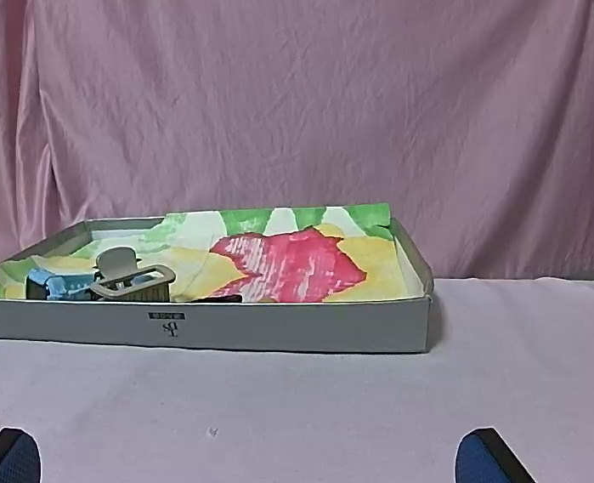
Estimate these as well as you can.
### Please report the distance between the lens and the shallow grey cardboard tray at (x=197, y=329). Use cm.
31.8 cm or so.

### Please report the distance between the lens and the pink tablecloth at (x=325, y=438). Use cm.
23.7 cm or so.

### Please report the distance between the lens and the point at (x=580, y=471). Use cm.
19.9 cm or so.

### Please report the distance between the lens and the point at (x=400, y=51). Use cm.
109.9 cm or so.

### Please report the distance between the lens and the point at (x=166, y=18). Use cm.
110.5 cm or so.

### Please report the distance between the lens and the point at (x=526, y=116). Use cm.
107.8 cm or so.

